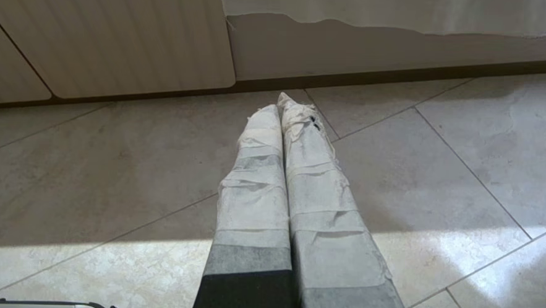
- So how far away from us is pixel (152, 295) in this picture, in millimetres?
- Roughly 716 millimetres.
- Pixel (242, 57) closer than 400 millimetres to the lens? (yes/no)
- No.
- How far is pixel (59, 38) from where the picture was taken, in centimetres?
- Roughly 74.3 centimetres.
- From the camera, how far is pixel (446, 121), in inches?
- Roughly 35.2 inches.
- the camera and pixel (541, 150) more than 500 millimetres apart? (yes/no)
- Yes.
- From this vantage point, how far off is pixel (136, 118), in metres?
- Roughly 0.925 metres.
